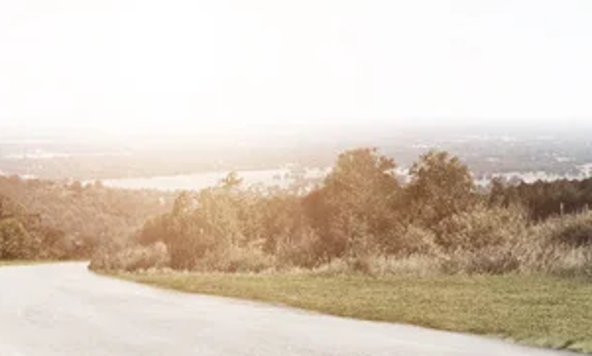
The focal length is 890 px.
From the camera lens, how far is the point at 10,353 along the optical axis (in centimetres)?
1419

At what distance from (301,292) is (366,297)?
6.62 ft

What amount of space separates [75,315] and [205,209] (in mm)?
17694

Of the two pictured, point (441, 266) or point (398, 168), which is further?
point (398, 168)

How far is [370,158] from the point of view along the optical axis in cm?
3545

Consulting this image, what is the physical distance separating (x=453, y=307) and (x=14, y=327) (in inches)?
322

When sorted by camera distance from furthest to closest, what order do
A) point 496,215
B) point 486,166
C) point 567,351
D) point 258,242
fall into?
point 486,166 > point 258,242 > point 496,215 > point 567,351

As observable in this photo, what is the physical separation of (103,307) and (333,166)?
18.9m

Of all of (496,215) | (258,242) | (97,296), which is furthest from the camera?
(258,242)

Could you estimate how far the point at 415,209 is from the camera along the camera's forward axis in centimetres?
3121

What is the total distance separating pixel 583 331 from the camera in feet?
42.4

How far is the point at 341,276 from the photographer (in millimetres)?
22500

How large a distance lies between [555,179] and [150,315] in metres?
31.7

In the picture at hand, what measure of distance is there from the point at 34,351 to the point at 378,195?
20.8 metres

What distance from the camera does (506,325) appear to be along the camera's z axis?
45.0 feet

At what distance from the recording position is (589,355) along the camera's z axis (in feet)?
38.2

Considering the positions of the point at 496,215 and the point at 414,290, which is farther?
the point at 496,215

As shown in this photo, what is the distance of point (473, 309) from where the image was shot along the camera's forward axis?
15421mm

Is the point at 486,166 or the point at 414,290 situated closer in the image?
the point at 414,290

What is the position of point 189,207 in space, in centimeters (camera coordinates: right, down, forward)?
(-436, 122, 3722)

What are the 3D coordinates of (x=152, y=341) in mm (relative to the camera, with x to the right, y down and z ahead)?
(-2292, 2620, 14492)

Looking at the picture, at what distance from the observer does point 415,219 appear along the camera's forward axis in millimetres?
30652

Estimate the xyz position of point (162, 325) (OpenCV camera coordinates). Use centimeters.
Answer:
(-238, 264, 1618)
